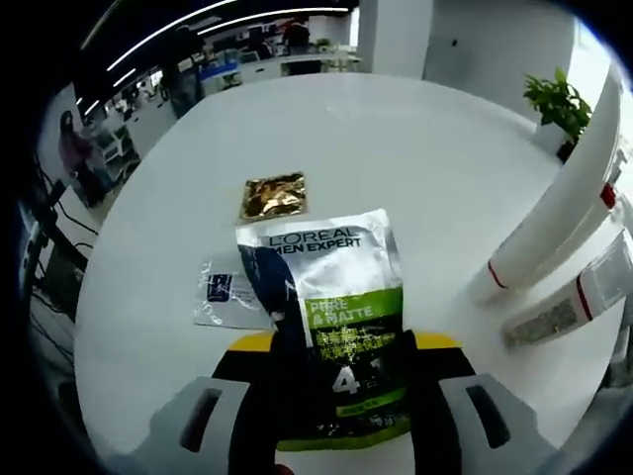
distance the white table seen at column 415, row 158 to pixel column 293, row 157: 0.157 m
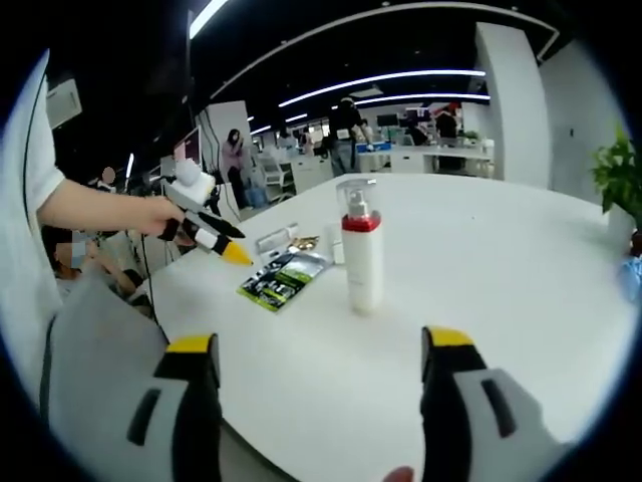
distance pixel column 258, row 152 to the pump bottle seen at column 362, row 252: 3.831 m
